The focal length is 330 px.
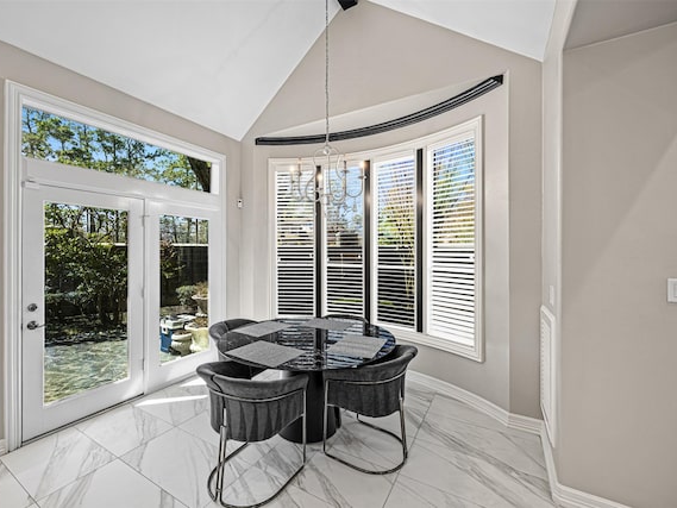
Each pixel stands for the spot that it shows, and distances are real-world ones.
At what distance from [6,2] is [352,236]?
348cm

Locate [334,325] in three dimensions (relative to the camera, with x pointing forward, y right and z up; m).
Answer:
(3.11, -0.04, -0.68)

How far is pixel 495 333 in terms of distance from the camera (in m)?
2.93

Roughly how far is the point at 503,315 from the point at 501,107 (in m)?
1.77

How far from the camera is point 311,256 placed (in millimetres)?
4327

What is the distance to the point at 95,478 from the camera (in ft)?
6.63

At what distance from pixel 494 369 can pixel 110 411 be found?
3.48m

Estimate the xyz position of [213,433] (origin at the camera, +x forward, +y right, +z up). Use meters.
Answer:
(2.56, -1.00, -1.44)

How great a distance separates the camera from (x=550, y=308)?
7.52ft

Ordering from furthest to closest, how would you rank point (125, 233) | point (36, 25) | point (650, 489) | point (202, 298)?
point (202, 298), point (125, 233), point (36, 25), point (650, 489)

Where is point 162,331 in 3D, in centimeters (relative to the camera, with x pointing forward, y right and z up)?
(343, -190, -83)

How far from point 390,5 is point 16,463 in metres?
4.81

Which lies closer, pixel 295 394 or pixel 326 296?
pixel 295 394

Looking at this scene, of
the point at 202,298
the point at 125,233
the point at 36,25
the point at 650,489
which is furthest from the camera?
the point at 202,298

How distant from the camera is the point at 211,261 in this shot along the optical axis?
158 inches

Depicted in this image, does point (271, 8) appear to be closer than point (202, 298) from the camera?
Yes

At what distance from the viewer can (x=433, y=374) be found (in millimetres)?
3507

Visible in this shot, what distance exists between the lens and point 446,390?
132 inches

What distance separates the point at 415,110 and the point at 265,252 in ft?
8.21

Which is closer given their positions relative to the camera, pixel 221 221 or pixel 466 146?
pixel 466 146

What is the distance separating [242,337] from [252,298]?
172cm

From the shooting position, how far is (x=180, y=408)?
9.74 ft

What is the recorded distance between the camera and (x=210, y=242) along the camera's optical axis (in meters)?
4.00
